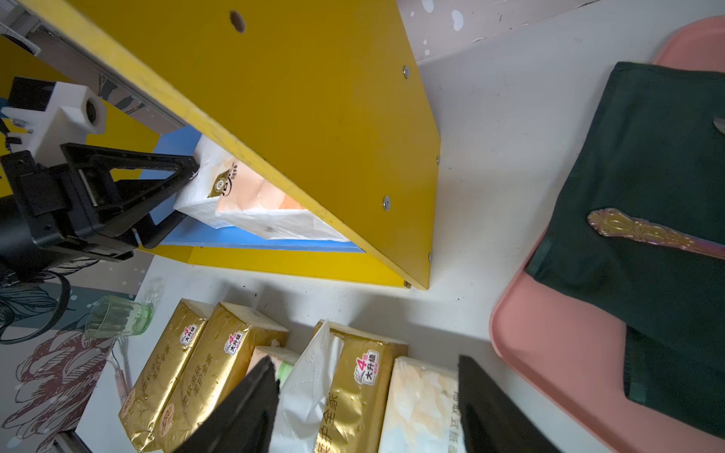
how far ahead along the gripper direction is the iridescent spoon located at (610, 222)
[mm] 142 mm
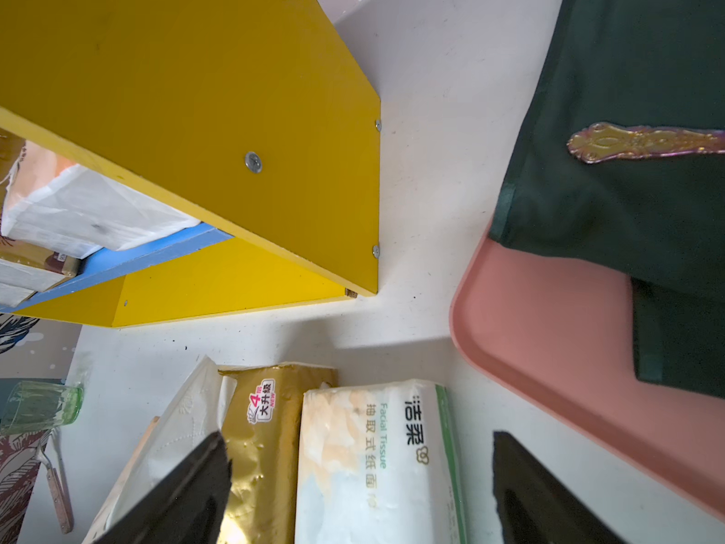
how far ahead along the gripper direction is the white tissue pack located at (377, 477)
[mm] 37 mm
